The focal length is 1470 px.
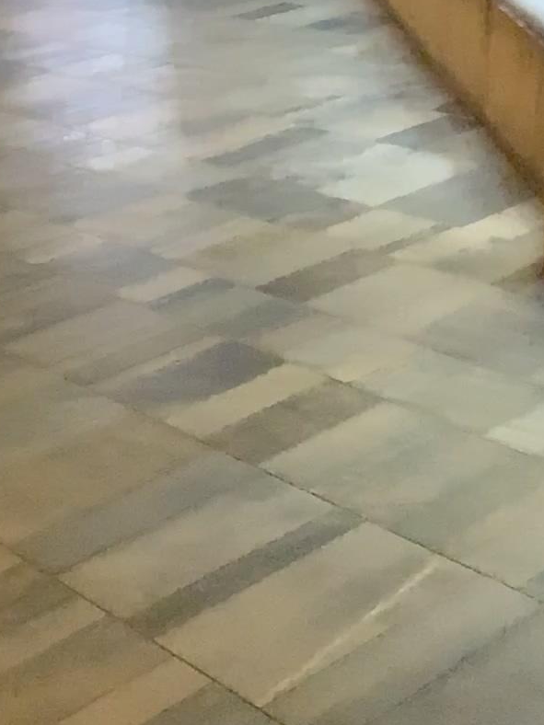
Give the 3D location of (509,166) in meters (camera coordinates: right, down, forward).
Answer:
(0.80, -0.66, 5.05)

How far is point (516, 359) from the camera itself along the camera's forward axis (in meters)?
3.79

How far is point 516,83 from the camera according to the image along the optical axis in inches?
189

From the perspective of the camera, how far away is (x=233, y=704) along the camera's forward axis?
2.54m

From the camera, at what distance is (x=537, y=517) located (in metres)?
3.09

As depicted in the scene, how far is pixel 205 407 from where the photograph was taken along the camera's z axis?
357cm

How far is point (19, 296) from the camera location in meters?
4.24

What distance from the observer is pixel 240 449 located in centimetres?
337

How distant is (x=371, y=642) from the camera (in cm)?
270

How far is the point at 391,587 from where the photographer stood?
9.40 ft
